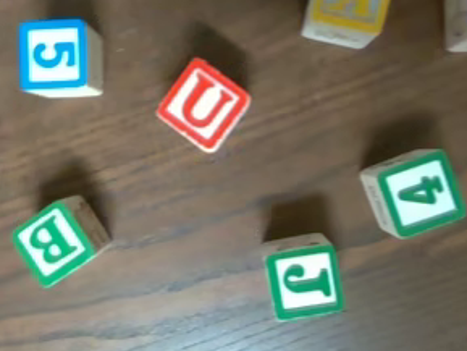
Edge to edge, the red-lettered cube at (206,102) spans 3.1 cm.
The estimated depth of the red-lettered cube at (206,102) from the camera is 22.5 cm.
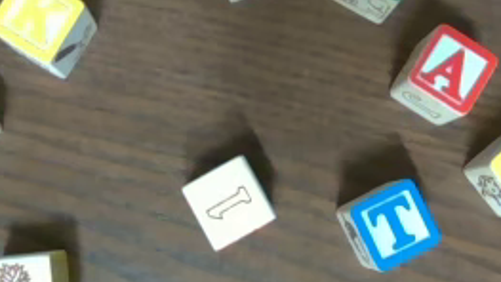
The estimated depth of the yellow-faced cube at (46,27) from the camera is 25.6 cm.
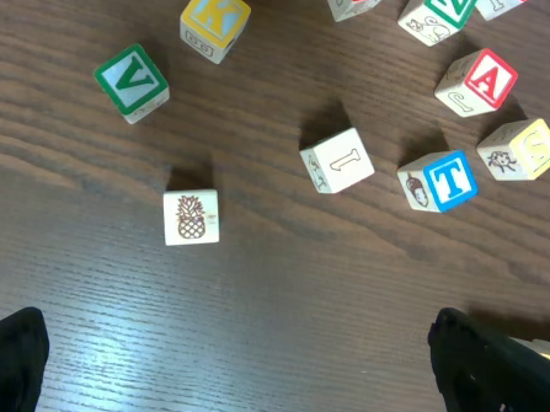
The estimated depth of the yellow-faced cube at (214,17) from the camera is 22.3 cm.
